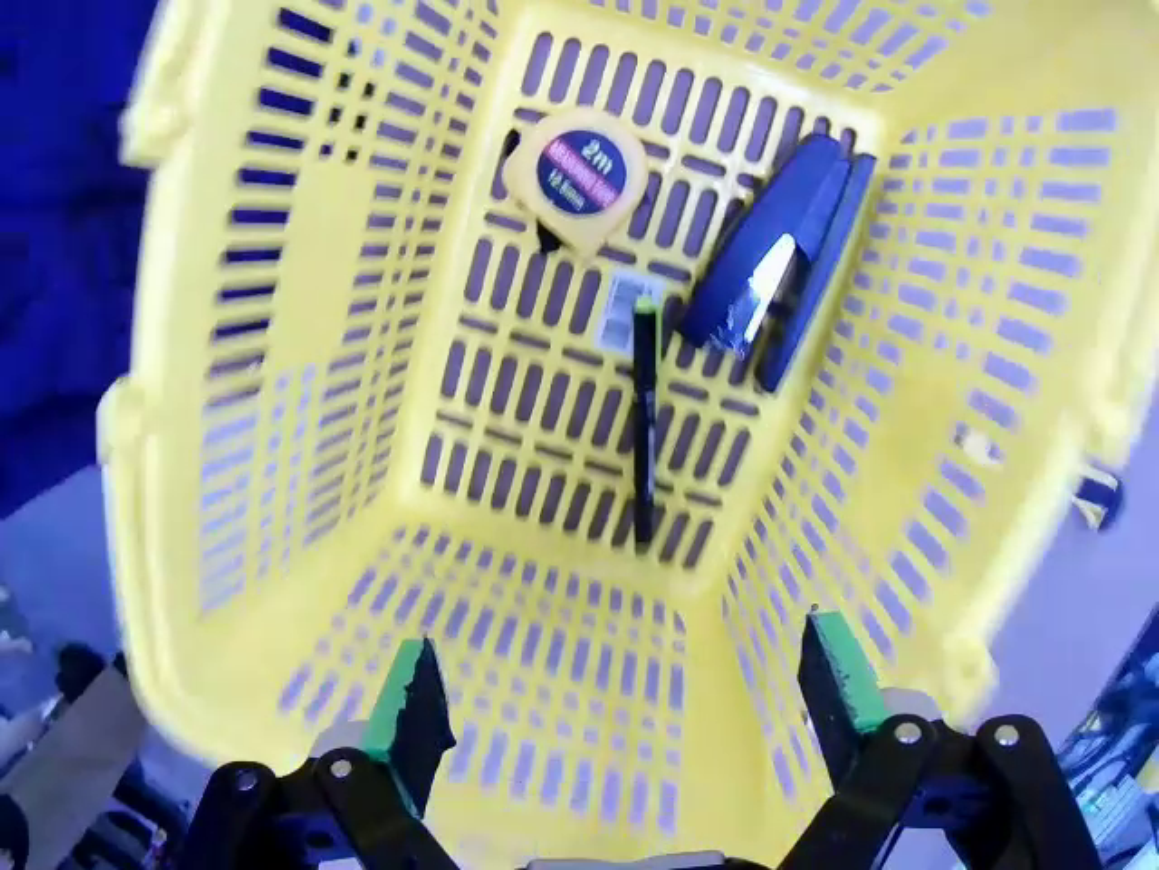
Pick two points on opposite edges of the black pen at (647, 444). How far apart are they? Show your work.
True size ≈ 12.9 cm
Opposite edges: (647, 298), (647, 544)
Size in the image = 544 - 298 = 246 px
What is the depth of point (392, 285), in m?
0.271
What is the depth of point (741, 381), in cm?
32.0
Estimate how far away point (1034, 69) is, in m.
0.152
